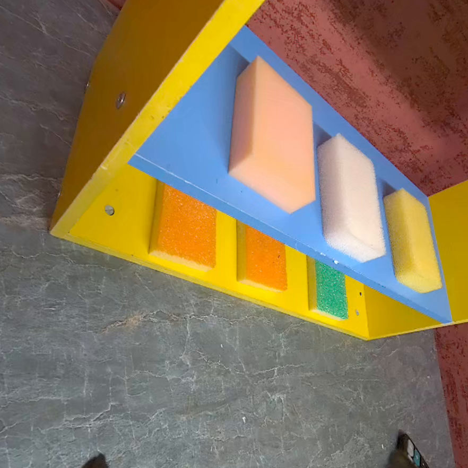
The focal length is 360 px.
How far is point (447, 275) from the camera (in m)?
0.543
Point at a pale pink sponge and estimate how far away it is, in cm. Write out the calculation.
Position in the image: (351, 211)
Edge pixels: (339, 135), (357, 260)
Size in the image = √((357 - 339)² + (260 - 135)²) = 126 px
True size ≈ 12.2 cm
Depth = focal length · true size / size in the image = 360 · 12.2 / 126 = 34.9 cm
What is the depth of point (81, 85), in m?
0.379
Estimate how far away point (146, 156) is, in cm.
23.0
